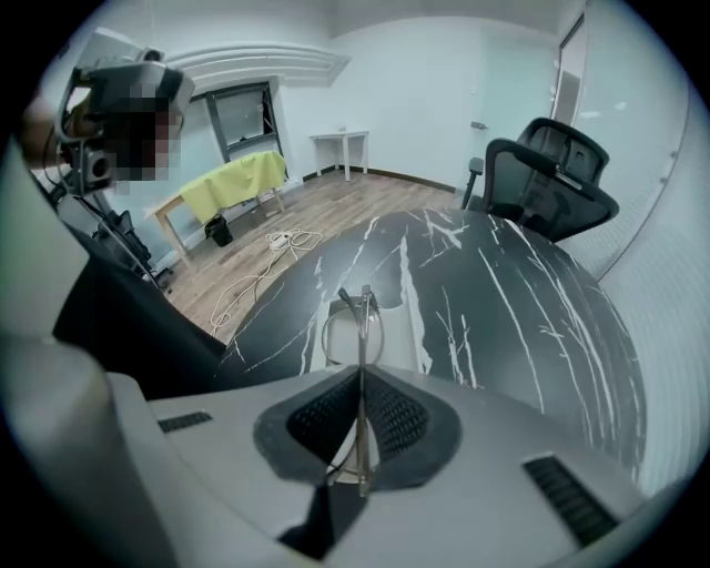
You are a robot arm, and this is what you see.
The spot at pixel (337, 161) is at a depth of 2.93 m.
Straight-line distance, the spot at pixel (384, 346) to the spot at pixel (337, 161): 3.74 m.
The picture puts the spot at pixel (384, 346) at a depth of 0.17 m.
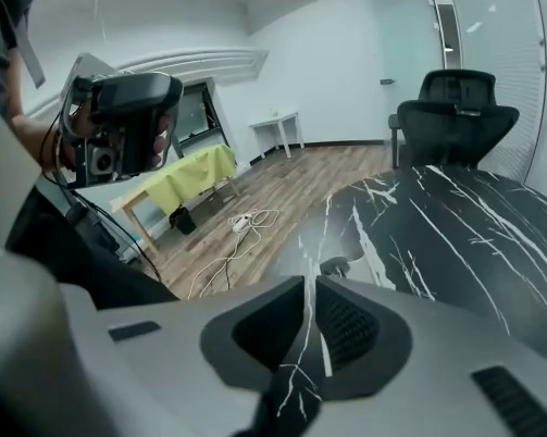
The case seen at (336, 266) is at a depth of 0.25 m.
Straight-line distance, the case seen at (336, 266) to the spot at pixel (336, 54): 2.94 m.
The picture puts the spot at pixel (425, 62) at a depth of 0.92 m.
